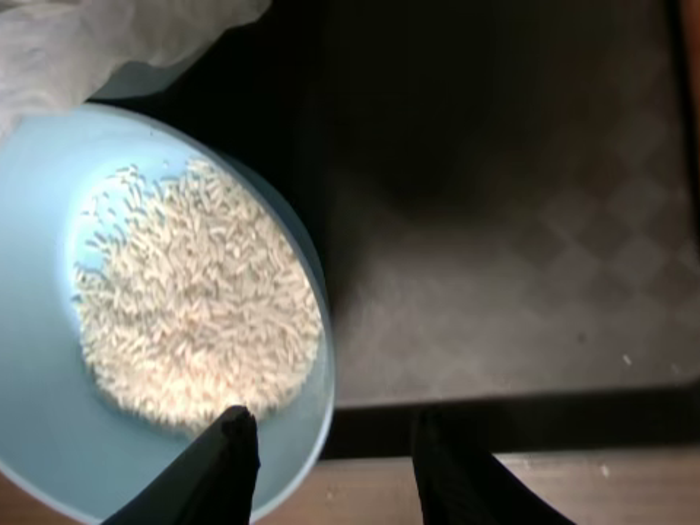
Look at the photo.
1. depth check: the spot at pixel 355,169 beyond the white tissue wad near 5,59?
Yes
2. depth check: the spot at pixel 54,403 beyond the spot at pixel 2,201?
Yes
3. depth check: the spot at pixel 655,413 beyond the spot at pixel 82,21?
Yes
4. the depth at the spot at pixel 633,442 in m? Leave out the unit.
0.140
